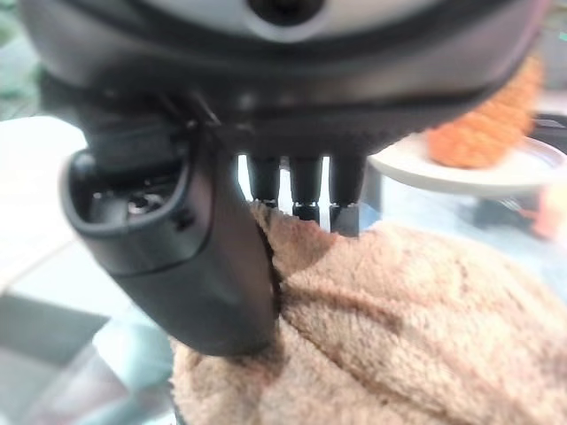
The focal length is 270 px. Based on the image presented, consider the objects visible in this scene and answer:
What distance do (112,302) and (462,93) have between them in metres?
0.236

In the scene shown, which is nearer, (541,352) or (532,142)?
(541,352)

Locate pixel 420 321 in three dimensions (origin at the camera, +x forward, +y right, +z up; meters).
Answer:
(0.072, 0.037, -0.027)

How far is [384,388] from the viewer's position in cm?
7.0

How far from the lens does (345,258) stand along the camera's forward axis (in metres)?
0.078

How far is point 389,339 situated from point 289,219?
0.044 meters

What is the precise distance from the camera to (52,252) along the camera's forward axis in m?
0.199

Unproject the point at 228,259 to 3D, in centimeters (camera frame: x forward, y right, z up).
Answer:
(6.0, -1.3, -0.9)

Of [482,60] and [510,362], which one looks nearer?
[482,60]

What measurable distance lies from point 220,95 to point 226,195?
2.1 centimetres

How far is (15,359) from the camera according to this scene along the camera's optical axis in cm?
16.9

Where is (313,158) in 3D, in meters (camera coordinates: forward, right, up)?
(0.103, 0.011, 0.024)

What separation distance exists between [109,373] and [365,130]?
19.5cm

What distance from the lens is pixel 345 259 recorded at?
0.078 meters

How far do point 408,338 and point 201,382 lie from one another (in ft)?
0.197

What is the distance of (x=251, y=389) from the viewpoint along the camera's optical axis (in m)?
0.075

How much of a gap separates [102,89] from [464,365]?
103 mm

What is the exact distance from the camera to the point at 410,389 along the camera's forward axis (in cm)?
6.9

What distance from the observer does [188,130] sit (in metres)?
0.055

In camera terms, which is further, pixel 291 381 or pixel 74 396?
pixel 74 396

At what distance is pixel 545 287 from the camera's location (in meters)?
0.083

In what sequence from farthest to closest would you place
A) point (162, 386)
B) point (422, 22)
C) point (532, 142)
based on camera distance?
point (532, 142)
point (162, 386)
point (422, 22)

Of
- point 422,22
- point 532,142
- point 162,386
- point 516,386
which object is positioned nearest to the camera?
point 422,22
